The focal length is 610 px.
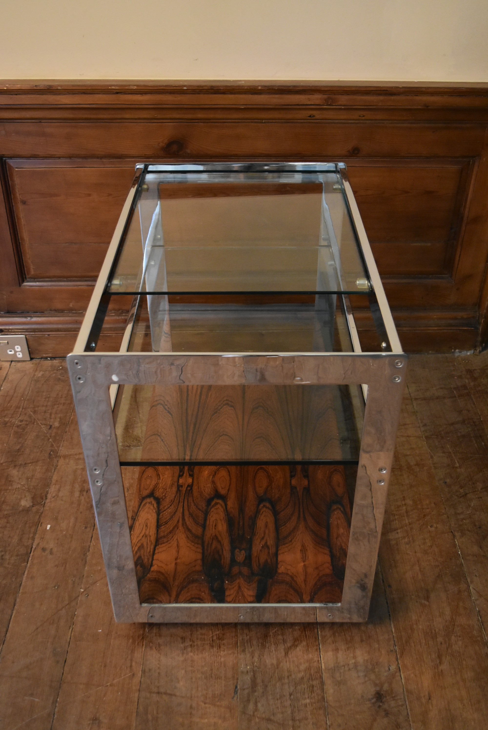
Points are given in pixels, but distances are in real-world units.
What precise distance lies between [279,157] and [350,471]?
1.02 metres

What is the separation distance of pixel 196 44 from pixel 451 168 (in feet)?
2.54

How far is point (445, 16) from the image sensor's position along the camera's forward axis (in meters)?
1.53

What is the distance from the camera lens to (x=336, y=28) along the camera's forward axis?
60.5 inches

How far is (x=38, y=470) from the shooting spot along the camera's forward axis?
1521mm

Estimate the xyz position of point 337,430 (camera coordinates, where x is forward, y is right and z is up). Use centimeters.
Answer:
(105, 16, -11)

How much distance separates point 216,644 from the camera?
1131mm

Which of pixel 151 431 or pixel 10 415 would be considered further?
pixel 10 415

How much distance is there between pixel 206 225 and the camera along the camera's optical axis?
1283mm

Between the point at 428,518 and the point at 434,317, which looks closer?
the point at 428,518

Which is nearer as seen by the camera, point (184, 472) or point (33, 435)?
point (184, 472)

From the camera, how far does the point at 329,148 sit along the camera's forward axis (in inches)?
66.1

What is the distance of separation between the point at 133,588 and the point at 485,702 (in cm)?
64

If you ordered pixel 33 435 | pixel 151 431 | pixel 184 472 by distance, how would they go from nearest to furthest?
pixel 151 431, pixel 184 472, pixel 33 435

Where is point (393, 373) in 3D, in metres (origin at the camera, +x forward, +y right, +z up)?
(0.87, 0.21, -0.01)

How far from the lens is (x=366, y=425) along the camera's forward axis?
0.92 m

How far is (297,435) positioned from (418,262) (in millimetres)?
974

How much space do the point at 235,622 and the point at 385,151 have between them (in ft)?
4.17

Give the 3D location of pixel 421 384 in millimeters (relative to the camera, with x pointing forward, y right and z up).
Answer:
(1826, 534, -58)

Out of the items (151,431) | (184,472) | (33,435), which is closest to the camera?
(151,431)

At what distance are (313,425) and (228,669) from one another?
0.46 metres

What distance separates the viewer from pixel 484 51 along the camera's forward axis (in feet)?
5.14

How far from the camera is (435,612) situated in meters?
1.19
